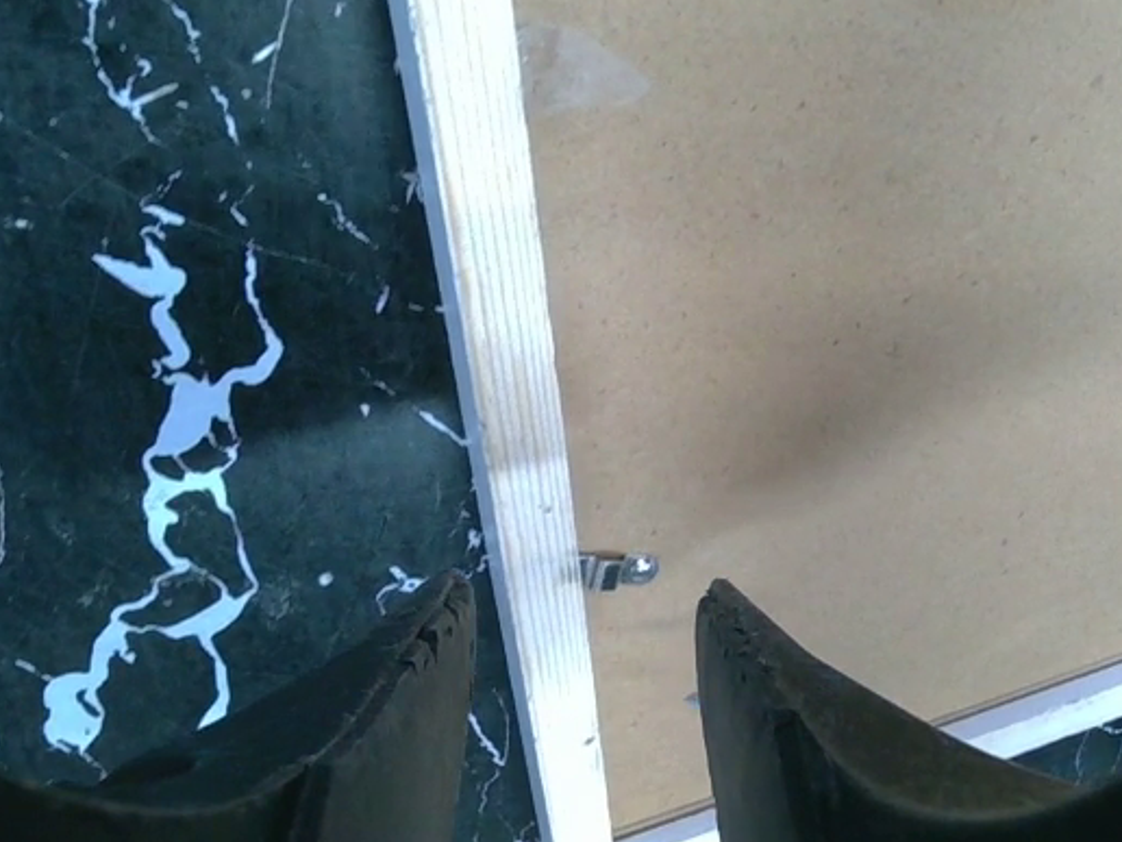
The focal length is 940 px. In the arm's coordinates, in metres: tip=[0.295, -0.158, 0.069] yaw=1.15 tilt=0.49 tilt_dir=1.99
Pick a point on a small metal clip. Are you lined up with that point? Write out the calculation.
Small metal clip: pixel (616, 573)
Spot straight below the gripper: (524, 485)
Offset right in the picture: about 0.021 m
Offset up in the picture: about -0.029 m
Picture right, in the arm's axes = (cos(yaw), sin(yaw)) = (cos(1.15), sin(1.15)) = (0.408, 0.913)
Picture up, in the arm's axes = (-sin(yaw), cos(yaw)) = (-0.913, 0.408)
Move = offset right * picture right + offset up * picture up = 0.021 * (0.408, 0.913) + (-0.029) * (-0.913, 0.408) = (0.035, 0.007) m
New position = tip + move = (0.295, -0.158) + (0.035, 0.007) = (0.330, -0.151) m
Distance to move = sqrt(0.035^2 + 0.007^2) = 0.036 m
Lined up (within 0.02 m)? 0.036 >= 0.02, so no
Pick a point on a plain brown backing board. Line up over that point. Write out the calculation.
Plain brown backing board: pixel (994, 270)
Spot straight below the gripper: (524, 485)
Offset right in the picture: about 0.105 m
Offset up in the picture: about 0.028 m
Picture right, in the arm's axes = (cos(yaw), sin(yaw)) = (cos(1.15), sin(1.15)) = (0.408, 0.913)
Picture up, in the arm's axes = (-sin(yaw), cos(yaw)) = (-0.913, 0.408)
Move = offset right * picture right + offset up * picture up = 0.105 * (0.408, 0.913) + 0.028 * (-0.913, 0.408) = (0.017, 0.107) m
New position = tip + move = (0.295, -0.158) + (0.017, 0.107) = (0.312, -0.051) m
Distance to move = sqrt(0.017^2 + 0.107^2) = 0.108 m
Lined up already (within 0.02 m)? 0.108 >= 0.02, so no
